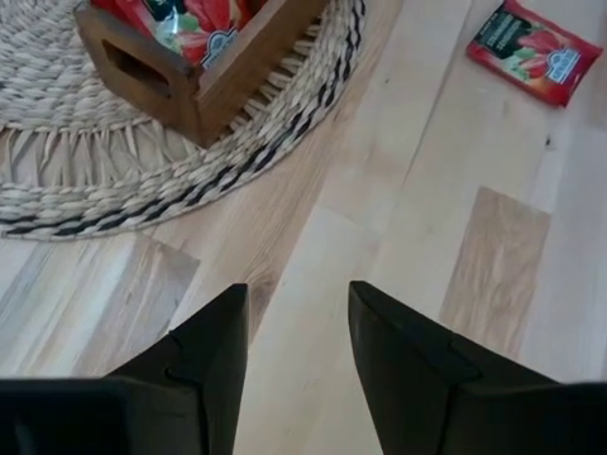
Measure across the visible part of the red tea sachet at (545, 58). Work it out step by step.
Actual size ≈ 7.3 cm
Edge pixels: (485, 24), (580, 79)
Size in the image = √((580 − 485)² + (79 − 24)²) = 110 px
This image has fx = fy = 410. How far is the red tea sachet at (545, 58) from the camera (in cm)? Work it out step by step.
Distance = focal length × actual size / size in the image = 410 × 7.3 / 110 = 27.2 cm
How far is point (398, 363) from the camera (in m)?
0.07
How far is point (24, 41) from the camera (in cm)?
26.2
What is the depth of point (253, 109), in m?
0.26
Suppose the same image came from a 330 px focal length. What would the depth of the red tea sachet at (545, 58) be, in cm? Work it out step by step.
Distance = focal length × actual size / size in the image = 330 × 7.3 / 110 = 21.9 cm
